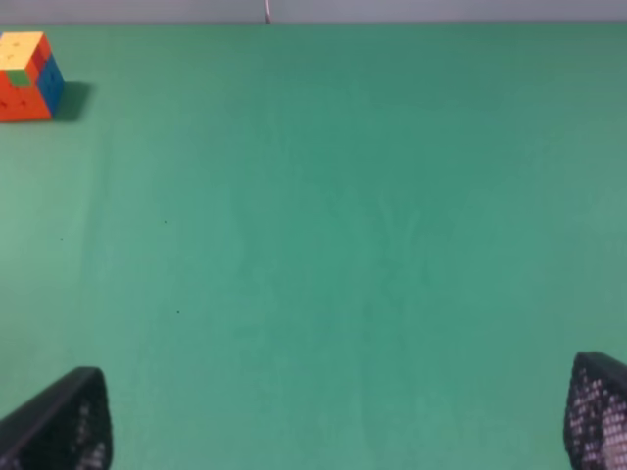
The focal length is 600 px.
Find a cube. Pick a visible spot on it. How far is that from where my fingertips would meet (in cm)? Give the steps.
Where the fingertips would meet: at (327, 384), depth ≈ 12.0 cm
Cube: at (31, 80), depth ≈ 52.3 cm
Ahead = object depth - fingertip depth = 52.3 - 12.0 = 40.3 cm
Right of the fingertips ≈ -24.9 cm
Down from the fingertips ≈ -16.4 cm
Straight-line distance = √(ahead² + right² + down²) = √(40.3² + (-24.9)² + (-16.4)²) = 50.1 cm
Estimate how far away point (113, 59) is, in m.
0.627
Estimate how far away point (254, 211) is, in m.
0.487
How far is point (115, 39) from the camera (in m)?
0.651
